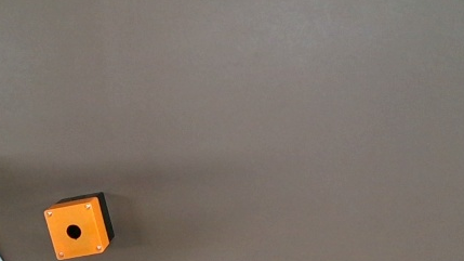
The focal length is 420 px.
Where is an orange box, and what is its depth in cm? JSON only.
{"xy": [80, 229], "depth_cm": 60.3}
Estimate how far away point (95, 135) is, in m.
0.638
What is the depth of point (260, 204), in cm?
65.2
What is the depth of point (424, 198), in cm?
64.2
